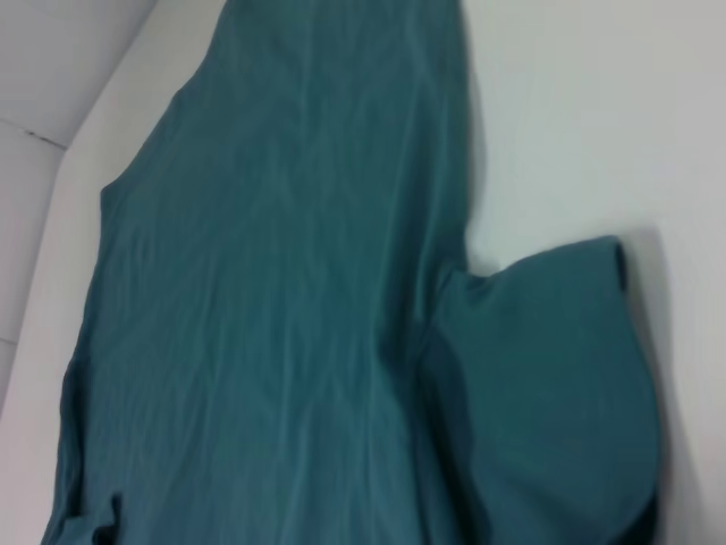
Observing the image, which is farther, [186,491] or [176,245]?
[176,245]

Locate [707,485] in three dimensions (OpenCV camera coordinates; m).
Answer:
(0.088, 0.054, 0.180)

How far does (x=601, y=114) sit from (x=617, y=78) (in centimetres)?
1.4

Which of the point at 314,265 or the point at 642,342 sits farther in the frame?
the point at 314,265

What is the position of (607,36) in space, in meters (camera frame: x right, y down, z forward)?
(0.089, -0.090, 0.260)

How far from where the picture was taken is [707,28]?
226 mm

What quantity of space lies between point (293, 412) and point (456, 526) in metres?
0.136

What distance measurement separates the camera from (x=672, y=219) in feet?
0.698

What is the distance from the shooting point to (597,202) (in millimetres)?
237

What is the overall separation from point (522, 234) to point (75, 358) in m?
0.524

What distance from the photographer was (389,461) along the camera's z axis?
0.809ft

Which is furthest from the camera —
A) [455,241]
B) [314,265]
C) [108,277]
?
[108,277]

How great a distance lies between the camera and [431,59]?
0.344 metres

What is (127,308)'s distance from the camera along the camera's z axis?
61.0 centimetres

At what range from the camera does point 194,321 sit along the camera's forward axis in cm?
48.2

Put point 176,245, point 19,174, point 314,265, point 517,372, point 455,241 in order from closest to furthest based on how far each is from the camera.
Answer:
1. point 517,372
2. point 455,241
3. point 314,265
4. point 176,245
5. point 19,174

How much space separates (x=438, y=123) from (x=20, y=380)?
76.5 cm

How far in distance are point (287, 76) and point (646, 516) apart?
1.295ft

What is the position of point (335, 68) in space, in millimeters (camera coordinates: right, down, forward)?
(-22, -131, 438)

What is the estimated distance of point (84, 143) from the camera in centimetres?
106.9

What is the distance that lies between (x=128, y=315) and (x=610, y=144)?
47.1cm

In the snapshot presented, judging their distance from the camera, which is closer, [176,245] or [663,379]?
[663,379]

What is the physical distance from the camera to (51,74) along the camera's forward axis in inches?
41.30
